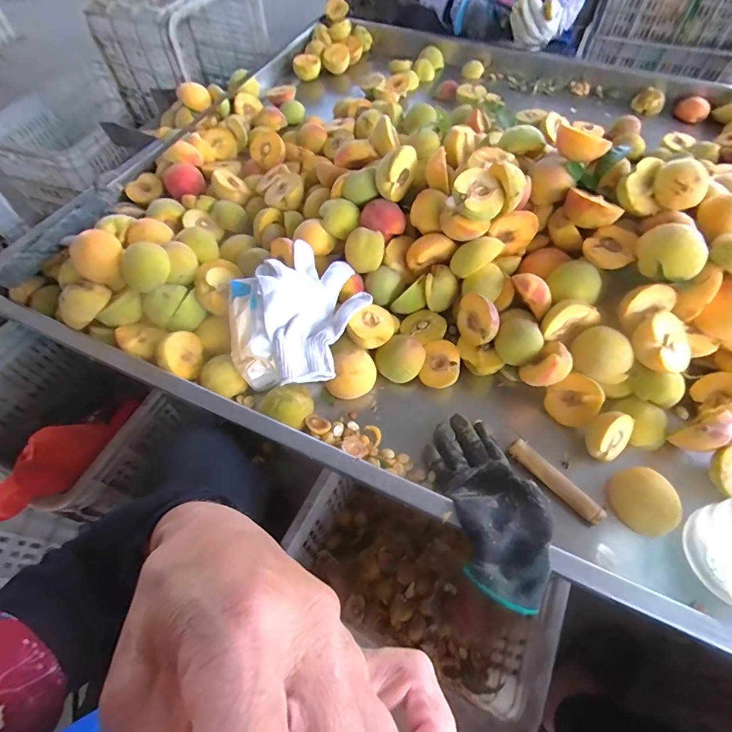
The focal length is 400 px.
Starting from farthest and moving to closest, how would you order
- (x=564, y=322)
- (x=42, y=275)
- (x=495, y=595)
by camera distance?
(x=42, y=275)
(x=564, y=322)
(x=495, y=595)

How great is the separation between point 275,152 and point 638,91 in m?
0.866

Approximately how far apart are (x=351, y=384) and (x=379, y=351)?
61 millimetres

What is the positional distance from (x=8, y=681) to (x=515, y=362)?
1.627 ft

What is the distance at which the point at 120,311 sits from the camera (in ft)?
1.674

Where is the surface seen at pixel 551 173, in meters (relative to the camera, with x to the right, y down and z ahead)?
(0.242, -0.251, 0.518)

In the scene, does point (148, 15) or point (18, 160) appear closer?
point (148, 15)

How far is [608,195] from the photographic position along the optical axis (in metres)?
0.515

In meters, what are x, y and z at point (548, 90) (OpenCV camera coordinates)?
(0.445, -0.672, 0.969)

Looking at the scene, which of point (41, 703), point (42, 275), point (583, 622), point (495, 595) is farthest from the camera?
point (583, 622)

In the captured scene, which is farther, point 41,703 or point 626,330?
point 626,330

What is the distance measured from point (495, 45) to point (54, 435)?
130.8 centimetres

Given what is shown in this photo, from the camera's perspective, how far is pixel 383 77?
3.067ft

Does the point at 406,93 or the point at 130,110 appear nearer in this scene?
the point at 406,93

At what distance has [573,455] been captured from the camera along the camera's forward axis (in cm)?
49.4

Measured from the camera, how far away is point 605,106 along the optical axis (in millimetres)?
916

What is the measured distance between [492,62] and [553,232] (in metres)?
0.769

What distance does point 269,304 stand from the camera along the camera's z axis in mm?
472

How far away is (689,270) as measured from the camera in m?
0.440

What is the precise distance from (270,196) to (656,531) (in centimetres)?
68.4

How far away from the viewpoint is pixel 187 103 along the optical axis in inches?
31.56

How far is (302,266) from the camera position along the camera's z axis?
0.525 metres

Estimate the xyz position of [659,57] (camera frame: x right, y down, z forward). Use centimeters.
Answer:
(107.5, -113.0, 145.3)
